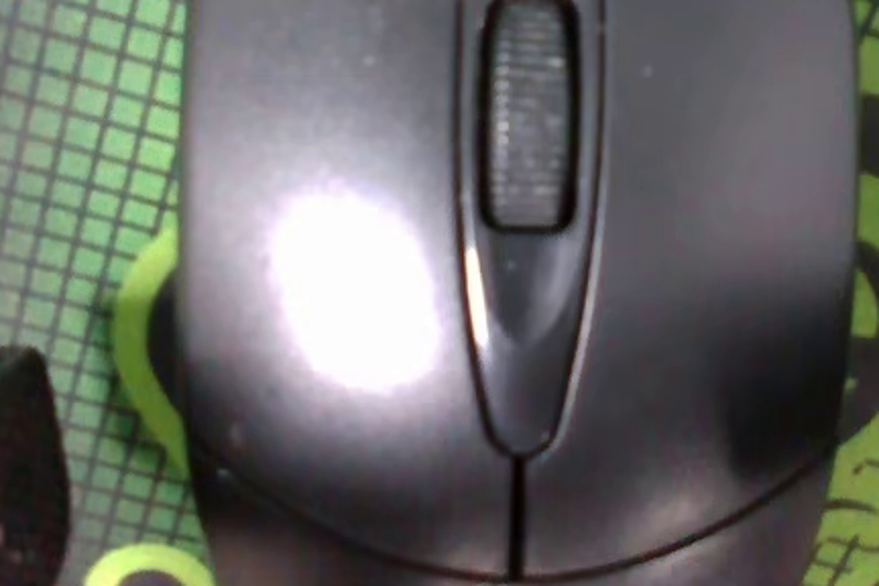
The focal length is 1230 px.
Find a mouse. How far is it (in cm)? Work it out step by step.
Location: (519, 155)
Opposite edges: (180, 193), (855, 193)
Apparent size = 855 - 180 = 675 px
Actual size ~ 5.7 cm
Depth = focal length * actual size / apparent size = 1230 * 5.7 / 675 = 10.4 cm
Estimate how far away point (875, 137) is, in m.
0.126
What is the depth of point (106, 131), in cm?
12.7
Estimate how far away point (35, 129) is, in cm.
12.6
